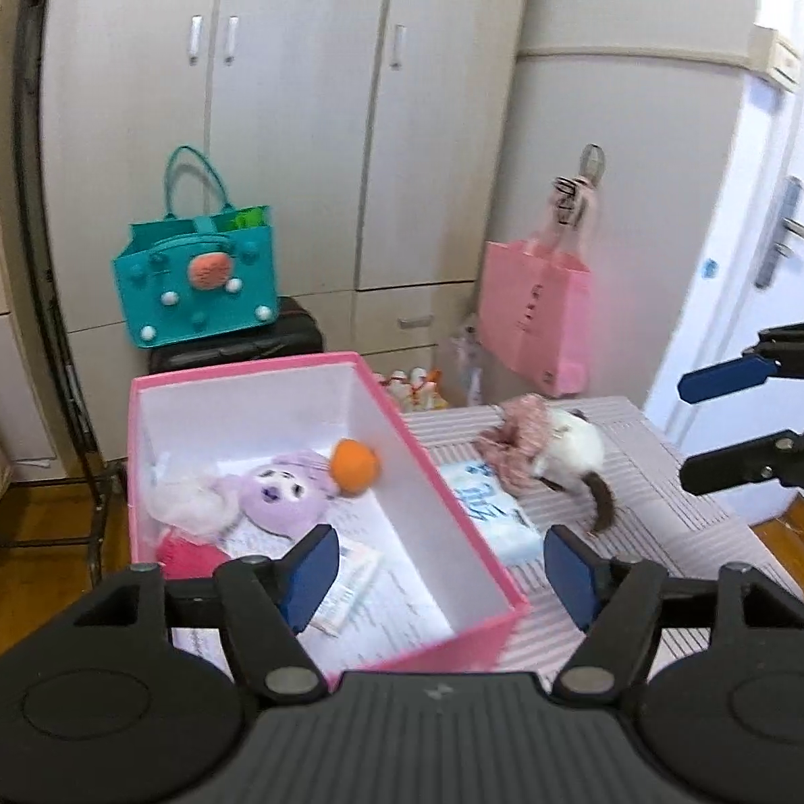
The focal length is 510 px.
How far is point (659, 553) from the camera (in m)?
0.462
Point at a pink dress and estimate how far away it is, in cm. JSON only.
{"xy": [524, 433], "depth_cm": 46.4}
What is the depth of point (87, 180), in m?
0.741
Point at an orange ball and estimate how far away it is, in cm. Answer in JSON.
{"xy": [354, 464], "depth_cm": 43.5}
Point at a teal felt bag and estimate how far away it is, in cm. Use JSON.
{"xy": [198, 284], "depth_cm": 79.1}
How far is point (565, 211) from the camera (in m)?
0.938
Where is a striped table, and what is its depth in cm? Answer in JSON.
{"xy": [667, 487], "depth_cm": 54.9}
